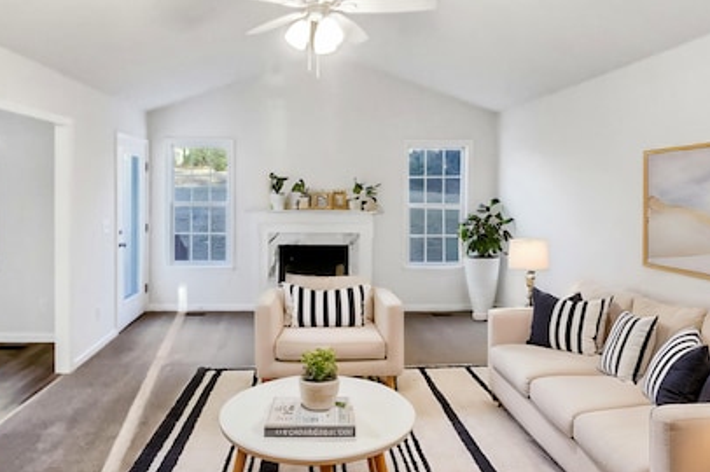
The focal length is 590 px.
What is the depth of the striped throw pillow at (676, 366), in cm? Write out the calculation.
Edges: (679, 331), (679, 404)
Actual span ≈ 34.7 cm
Span in pixels = 404 − 331 = 73 px
Distance from the camera = focal length × actual span ÷ span in pixels = 590 × 34.7 ÷ 73 = 280.5 cm
